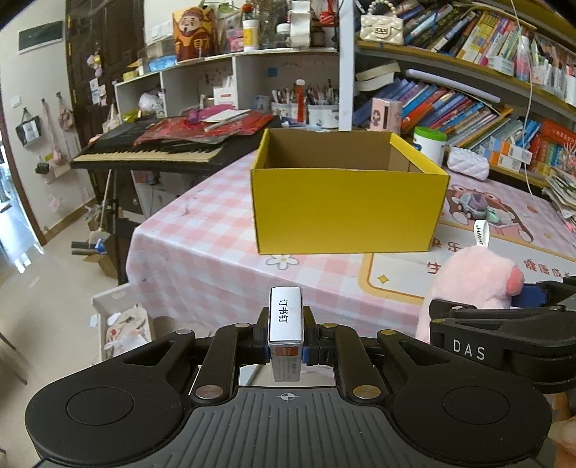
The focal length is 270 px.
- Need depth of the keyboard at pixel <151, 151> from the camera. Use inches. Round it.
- 29in
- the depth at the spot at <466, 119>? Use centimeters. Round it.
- 62cm
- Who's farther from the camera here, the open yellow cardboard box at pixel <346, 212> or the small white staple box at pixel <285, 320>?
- the open yellow cardboard box
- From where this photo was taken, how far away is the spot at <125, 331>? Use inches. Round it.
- 40in
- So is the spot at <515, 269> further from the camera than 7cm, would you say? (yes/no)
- yes
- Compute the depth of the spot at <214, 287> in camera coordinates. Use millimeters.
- 380mm
